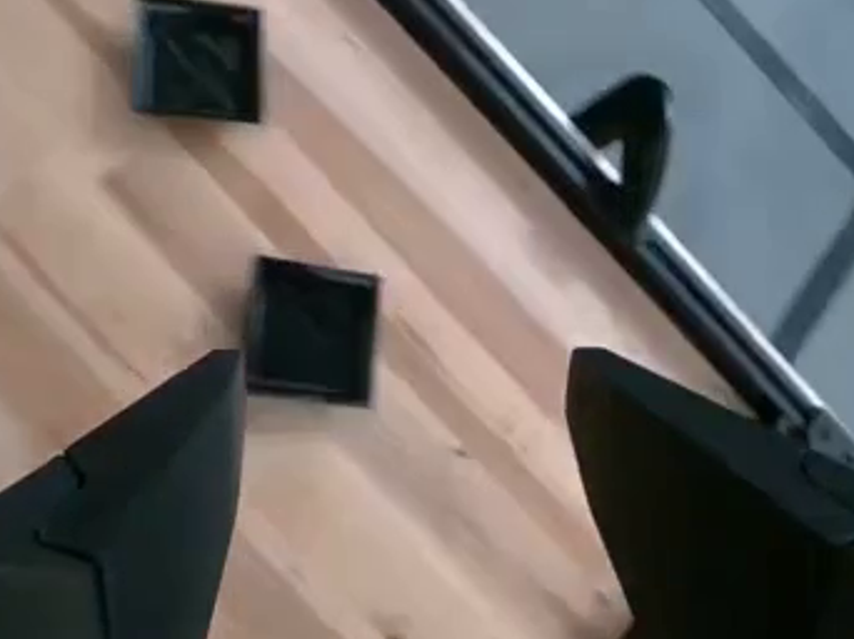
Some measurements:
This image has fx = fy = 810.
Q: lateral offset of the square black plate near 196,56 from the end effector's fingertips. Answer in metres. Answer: left 0.082
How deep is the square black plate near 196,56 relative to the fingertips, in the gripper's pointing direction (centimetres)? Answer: 29.8
